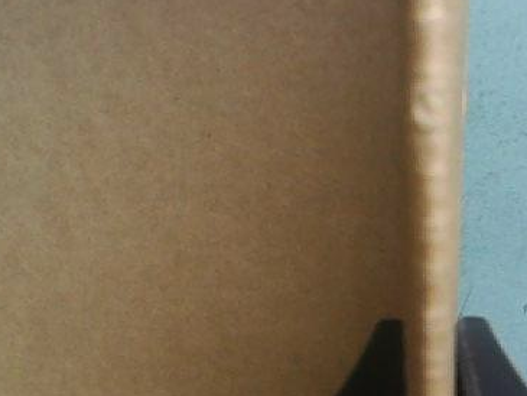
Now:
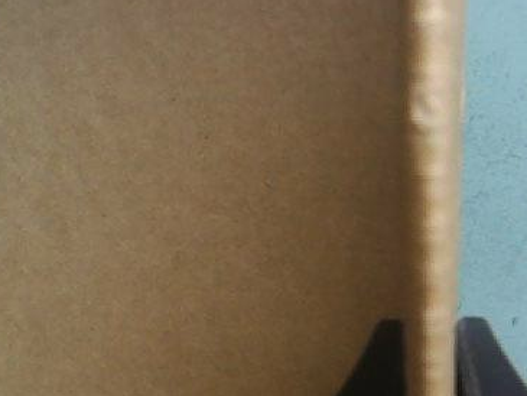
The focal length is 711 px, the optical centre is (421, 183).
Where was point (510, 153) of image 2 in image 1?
[522, 131]
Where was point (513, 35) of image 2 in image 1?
[524, 4]
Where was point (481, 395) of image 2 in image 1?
on the gripper
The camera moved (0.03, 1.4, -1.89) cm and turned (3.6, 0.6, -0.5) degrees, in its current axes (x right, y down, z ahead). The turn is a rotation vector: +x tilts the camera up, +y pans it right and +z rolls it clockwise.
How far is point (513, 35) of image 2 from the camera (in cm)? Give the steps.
Same point in image 1: (524, 4)
Lens distortion: small
With the camera's turn undone = (524, 4) rotated by (-3.6, -0.6, 0.5) degrees = (516, 52)
Parallax in y = 52 - 35 = 17 px
Pixels from centre = 52 - 183 = -131 px
Depth = (focal length * move down - pixels from centre * move ahead) / parallax = (711 * 1.4 - (-131) * (-1.89)) / 17 = (995.4 - 247.59) / 17 = 747.81 / 17 = 44.0 cm
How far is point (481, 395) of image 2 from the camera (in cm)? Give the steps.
Same point in image 1: it moves with the camera, so can't triangulate
Depth by eye: about 9.3 cm
